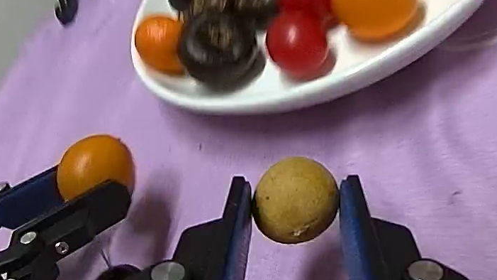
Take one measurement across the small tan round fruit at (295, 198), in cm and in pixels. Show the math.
Real span ≈ 2.6 cm
Endpoints: (295, 156), (295, 244)
Span in pixels = 244 - 156 = 88 px
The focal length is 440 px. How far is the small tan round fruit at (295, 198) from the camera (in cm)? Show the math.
Depth = focal length × real span / span in pixels = 440 × 2.6 / 88 = 13.0 cm
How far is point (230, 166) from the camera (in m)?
0.207
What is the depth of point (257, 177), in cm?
19.5
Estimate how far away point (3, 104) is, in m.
0.440
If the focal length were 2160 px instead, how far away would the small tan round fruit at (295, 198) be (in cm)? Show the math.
Depth = focal length × real span / span in pixels = 2160 × 2.6 / 88 = 63.8 cm
